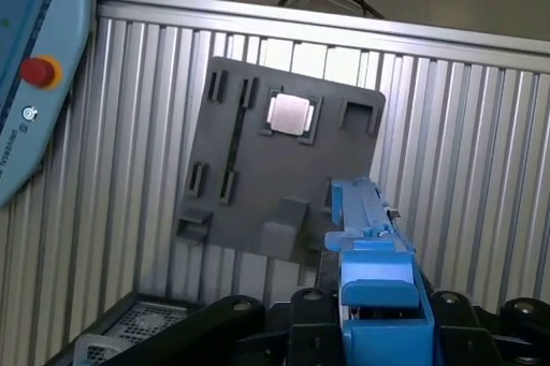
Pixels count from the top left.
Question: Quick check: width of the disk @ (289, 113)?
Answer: Approx. 5.1 cm

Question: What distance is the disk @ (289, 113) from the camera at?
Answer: Approx. 47.9 cm

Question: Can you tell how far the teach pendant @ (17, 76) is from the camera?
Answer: Approx. 46.6 cm

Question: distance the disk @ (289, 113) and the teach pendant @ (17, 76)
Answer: Approx. 30.4 cm

